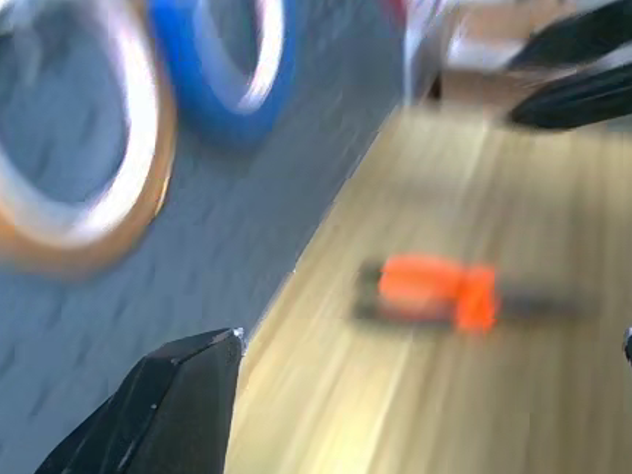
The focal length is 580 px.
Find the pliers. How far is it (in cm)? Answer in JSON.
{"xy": [416, 288], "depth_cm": 38.8}
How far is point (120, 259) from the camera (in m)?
0.234
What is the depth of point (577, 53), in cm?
30.7
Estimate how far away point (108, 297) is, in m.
0.232
